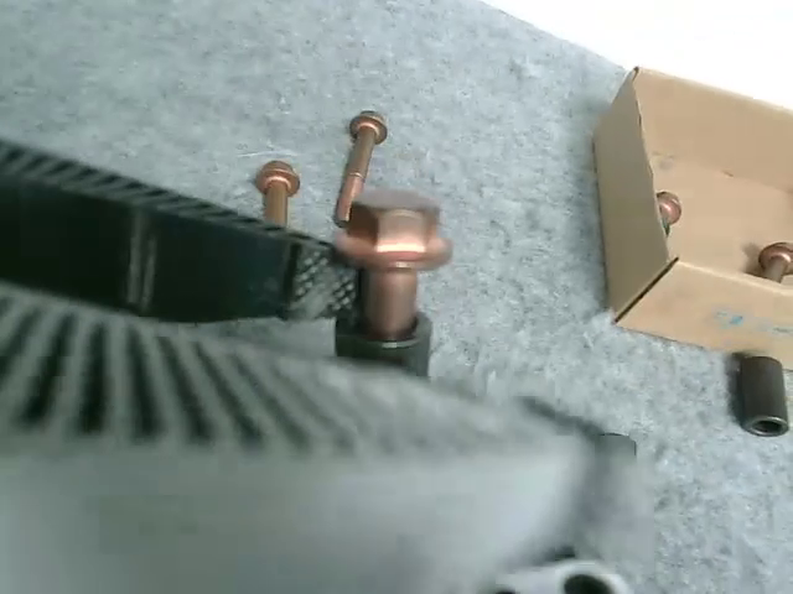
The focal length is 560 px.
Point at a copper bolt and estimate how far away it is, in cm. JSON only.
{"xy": [276, 182], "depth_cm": 26.9}
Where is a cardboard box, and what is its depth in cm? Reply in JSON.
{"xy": [714, 147], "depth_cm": 36.1}
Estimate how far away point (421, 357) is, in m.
0.107
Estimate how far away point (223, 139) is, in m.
0.292
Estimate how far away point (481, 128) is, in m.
0.358
